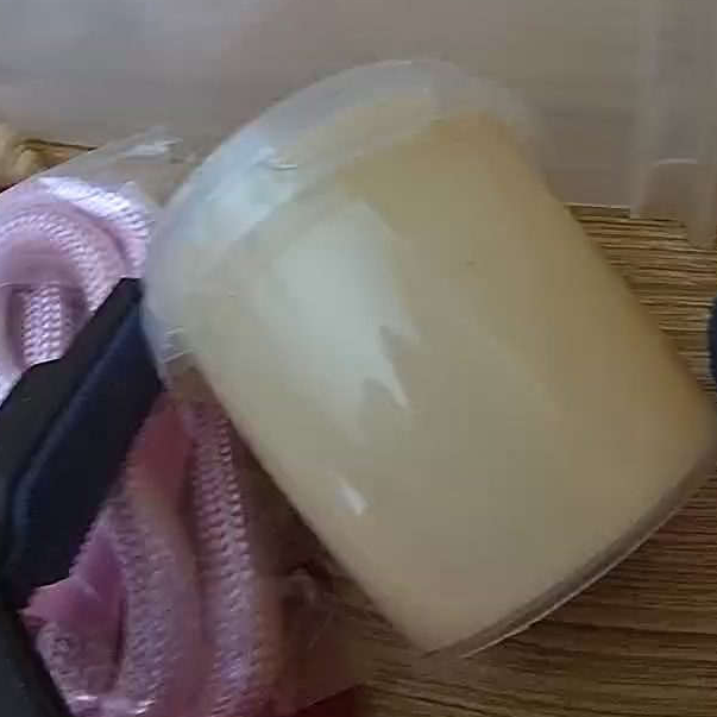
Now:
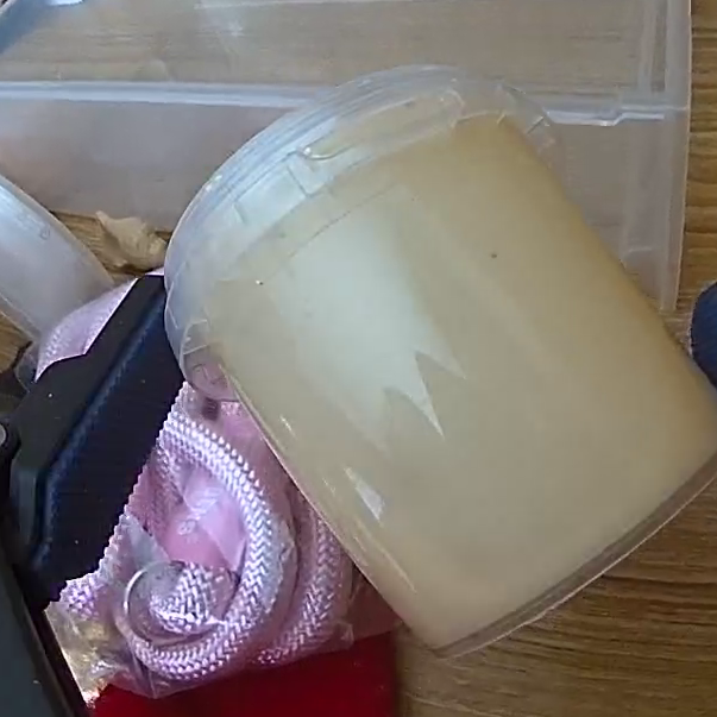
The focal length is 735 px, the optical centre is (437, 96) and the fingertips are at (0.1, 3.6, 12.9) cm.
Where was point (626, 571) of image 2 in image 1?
[639, 560]
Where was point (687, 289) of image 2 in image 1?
out of view
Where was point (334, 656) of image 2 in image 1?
out of view
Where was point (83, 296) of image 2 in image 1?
out of view
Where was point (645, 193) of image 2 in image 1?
[671, 87]
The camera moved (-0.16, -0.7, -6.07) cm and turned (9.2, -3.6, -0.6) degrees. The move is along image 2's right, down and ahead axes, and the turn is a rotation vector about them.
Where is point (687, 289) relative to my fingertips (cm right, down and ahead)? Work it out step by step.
Match in image 1: out of view, so can't triangulate
Estimated depth ≈ 19.5 cm
Right of the camera ≈ 7.1 cm
Down from the camera ≈ 5.5 cm
From the fingertips = (right, down, depth) - fingertips = (7.1, 5.5, 19.5) - (0.1, 3.6, 12.9) = (7.0, 1.9, 6.6) cm
Would the fingertips close on that exact spot? no
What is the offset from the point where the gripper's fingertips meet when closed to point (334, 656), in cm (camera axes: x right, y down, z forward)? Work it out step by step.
Match in image 1: out of view, so can't triangulate
Estimated depth ≈ 13.0 cm
Right of the camera ≈ -2.3 cm
Down from the camera ≈ 12.8 cm
From the fingertips = (right, down, depth) - fingertips = (-2.3, 12.8, 13.0) - (0.1, 3.6, 12.9) = (-2.4, 9.2, 0.1) cm
Would the fingertips close on that exact spot? no
